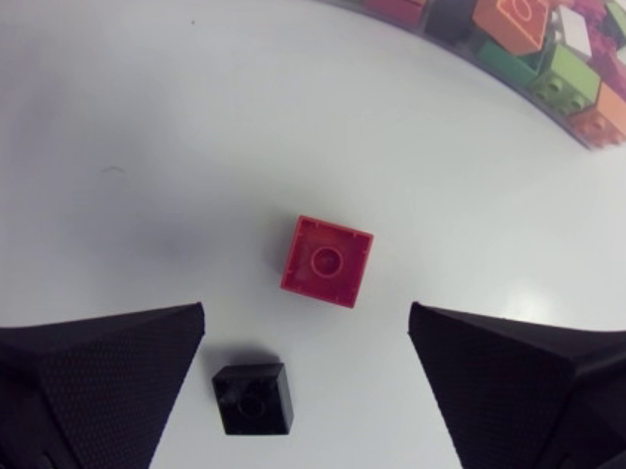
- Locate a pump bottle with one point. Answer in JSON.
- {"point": null}
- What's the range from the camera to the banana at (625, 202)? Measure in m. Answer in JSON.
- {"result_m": null}
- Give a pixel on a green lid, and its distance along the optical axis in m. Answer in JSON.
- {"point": null, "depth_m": null}
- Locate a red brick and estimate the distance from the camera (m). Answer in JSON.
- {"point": [327, 262], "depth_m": 0.141}
